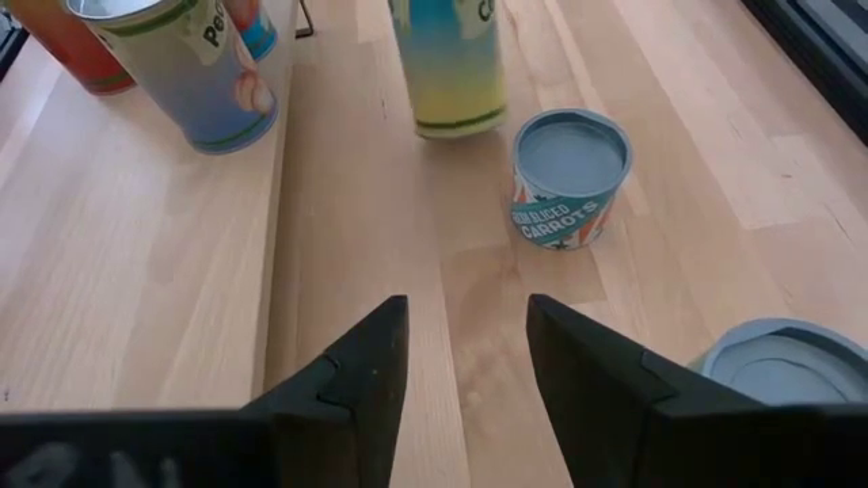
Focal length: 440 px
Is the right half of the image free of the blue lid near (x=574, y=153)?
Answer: no
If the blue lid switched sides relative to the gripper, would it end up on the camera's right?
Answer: no
